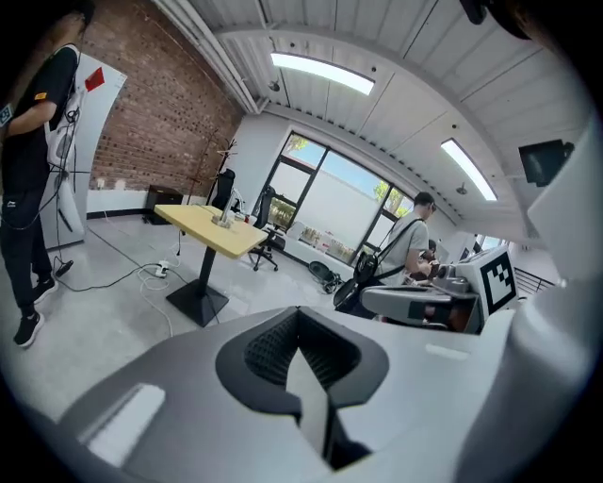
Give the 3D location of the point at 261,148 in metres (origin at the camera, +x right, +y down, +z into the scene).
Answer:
(-0.808, -1.980, 2.797)

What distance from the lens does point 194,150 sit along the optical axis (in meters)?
2.019

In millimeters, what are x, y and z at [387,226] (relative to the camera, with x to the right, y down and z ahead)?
(2214, -272, 3163)

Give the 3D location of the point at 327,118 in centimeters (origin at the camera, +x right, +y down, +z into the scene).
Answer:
(60.0, -244.0, 236.5)

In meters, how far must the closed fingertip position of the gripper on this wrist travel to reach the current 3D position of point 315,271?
3.019

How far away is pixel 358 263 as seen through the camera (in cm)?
119.8

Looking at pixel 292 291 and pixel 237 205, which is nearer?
pixel 292 291

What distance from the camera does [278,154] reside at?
298.5 cm

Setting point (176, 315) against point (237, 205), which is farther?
point (237, 205)

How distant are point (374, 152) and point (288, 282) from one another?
10.079 ft

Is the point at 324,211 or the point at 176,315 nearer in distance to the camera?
the point at 176,315

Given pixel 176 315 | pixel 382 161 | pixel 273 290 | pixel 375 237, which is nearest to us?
pixel 176 315

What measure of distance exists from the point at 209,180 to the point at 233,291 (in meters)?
2.743

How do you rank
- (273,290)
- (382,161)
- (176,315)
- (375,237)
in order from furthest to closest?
(375,237), (382,161), (273,290), (176,315)

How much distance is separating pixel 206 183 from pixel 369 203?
12.492ft

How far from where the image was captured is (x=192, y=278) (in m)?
1.218

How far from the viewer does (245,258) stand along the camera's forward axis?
219.9 centimetres

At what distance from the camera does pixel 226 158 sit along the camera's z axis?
2820 mm

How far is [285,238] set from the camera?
3117 millimetres

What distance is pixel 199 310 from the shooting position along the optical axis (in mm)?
925

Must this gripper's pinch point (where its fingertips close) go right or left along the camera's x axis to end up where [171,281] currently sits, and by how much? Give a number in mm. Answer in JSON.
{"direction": "left", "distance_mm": 1167}

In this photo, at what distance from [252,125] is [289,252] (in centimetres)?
308.1

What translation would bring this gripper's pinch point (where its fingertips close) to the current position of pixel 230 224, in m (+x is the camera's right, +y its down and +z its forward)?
(-0.462, -0.146, 0.789)

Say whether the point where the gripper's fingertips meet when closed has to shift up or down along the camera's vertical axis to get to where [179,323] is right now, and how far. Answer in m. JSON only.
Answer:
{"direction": "down", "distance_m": 0.568}

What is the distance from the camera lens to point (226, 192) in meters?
2.726

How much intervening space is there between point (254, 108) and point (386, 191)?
3489 mm

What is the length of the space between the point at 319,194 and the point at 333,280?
1898mm
